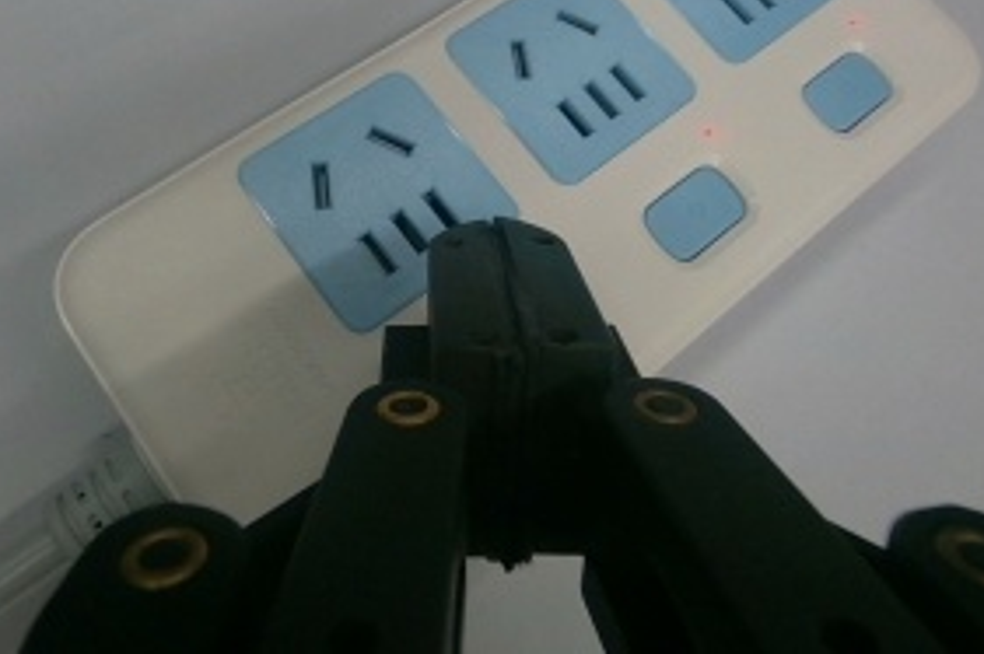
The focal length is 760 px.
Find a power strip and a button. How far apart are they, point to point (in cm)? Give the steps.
Power strip: pixel (660, 103), depth ≈ 13.3 cm
Button: pixel (695, 211), depth ≈ 12.7 cm
Offset in the image plane ≈ 2.0 cm
Depth offset = 13.3 - 12.7 = 0.6 cm
Distance = sqrt(offset in the image plane^2 + depth offset^2) = sqrt(2.0^2 + 0.6^2) = 2.1 cm
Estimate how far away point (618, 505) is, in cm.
6.8
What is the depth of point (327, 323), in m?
0.114
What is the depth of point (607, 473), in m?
0.071
